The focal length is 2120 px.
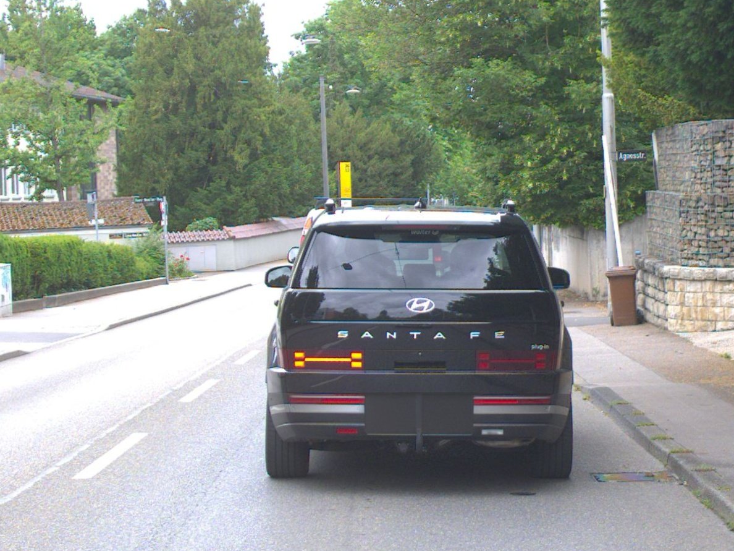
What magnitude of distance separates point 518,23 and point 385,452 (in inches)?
1231

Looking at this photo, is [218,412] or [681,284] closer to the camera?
[218,412]

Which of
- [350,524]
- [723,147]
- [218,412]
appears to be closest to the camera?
[350,524]

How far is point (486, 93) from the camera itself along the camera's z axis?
42.8 m

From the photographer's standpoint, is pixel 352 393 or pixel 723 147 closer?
pixel 352 393

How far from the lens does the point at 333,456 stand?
42.5ft

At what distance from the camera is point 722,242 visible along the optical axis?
29.3 m

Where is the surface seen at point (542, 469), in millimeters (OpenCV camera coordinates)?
(1027, 1123, 12350)

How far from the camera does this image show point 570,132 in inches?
1690

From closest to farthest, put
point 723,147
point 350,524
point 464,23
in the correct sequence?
point 350,524
point 723,147
point 464,23

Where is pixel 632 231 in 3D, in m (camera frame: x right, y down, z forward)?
(4.56, -0.75, 36.18)

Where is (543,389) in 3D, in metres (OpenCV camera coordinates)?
(1.01, 0.65, 12.11)

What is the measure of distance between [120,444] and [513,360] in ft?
14.1

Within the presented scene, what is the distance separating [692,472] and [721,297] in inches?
634

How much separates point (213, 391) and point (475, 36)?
23.3 m

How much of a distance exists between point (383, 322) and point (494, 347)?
0.64 meters

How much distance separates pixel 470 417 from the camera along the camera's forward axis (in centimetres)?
1209

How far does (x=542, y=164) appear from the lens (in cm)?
4370

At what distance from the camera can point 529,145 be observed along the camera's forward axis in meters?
44.8

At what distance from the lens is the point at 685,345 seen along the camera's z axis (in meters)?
27.4

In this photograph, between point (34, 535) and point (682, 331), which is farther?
point (682, 331)

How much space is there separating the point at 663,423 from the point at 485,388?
4.46 meters

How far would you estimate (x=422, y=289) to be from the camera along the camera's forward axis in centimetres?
1198
